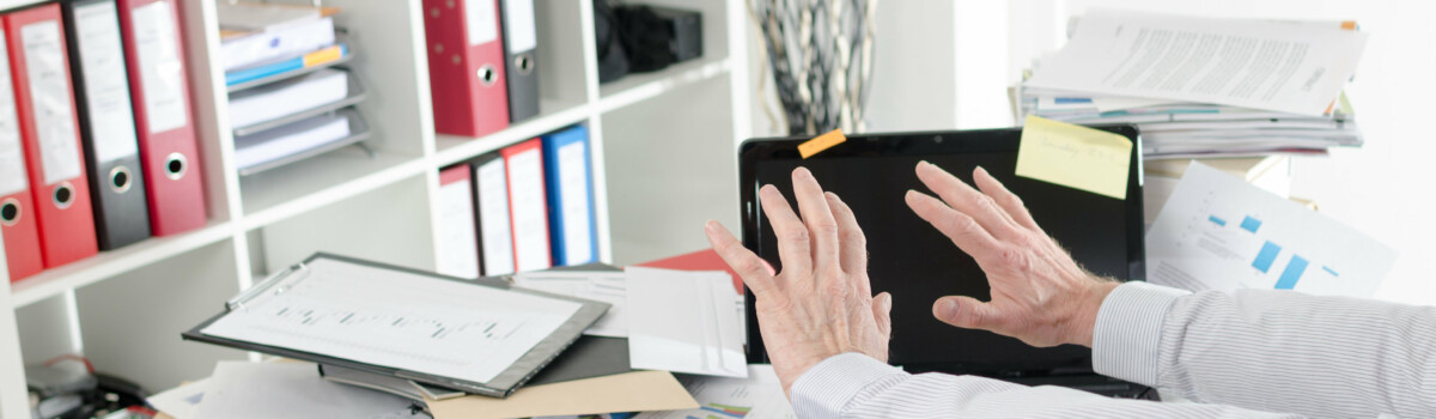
How far does the laptop extend at its longest? I need it in metres. Roughly is fine. Return JSON.
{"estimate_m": 0.4}
Quick one: depth of the laptop? I need it in metres. Roughly is fine. Return JSON.
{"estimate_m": 1.7}
The pile of documents at (1204, 82) is bigger or the document on clipboard at (402, 323) is bigger? Return JSON.
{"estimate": "document on clipboard"}
The clipboard at (433, 380), length end to end? I need it in metres. Roughly is fine. Return JSON.
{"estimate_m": 0.4}
